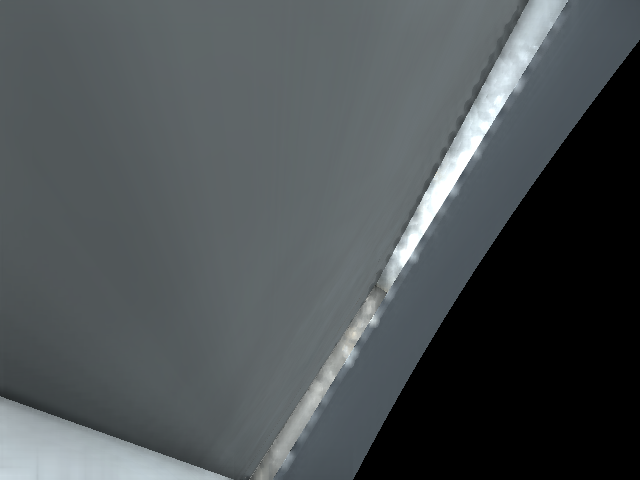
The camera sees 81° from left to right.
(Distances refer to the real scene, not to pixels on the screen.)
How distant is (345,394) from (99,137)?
104mm

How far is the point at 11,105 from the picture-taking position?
0.089 m

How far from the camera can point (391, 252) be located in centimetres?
214.6

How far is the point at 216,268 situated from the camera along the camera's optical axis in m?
0.234

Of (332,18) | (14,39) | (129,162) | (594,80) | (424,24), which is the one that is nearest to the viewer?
(594,80)

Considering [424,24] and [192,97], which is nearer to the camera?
[192,97]

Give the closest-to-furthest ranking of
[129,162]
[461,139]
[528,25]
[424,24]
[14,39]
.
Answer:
[14,39] < [129,162] < [424,24] < [528,25] < [461,139]

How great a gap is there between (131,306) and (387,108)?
1.021 feet

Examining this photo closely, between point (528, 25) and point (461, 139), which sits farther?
point (461, 139)

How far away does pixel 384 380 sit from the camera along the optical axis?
0.026 meters

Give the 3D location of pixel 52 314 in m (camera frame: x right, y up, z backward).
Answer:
(-0.097, -0.027, -0.135)

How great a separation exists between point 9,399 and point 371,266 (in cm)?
127.3

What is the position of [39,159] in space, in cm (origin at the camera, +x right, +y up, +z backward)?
(-7.6, 2.2, -10.1)

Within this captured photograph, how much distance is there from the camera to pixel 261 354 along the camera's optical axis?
0.497 m

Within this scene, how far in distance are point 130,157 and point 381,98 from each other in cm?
27.2

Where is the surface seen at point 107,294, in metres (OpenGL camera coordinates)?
(-0.089, -0.023, -0.156)

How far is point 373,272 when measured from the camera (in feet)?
5.498

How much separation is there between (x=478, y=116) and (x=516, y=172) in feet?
5.357

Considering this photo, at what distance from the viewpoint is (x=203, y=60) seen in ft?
0.437

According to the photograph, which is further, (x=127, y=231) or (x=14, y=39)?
(x=127, y=231)

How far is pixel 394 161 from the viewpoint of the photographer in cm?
59.3

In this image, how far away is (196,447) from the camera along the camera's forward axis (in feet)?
1.499

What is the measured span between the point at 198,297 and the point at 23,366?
0.103m
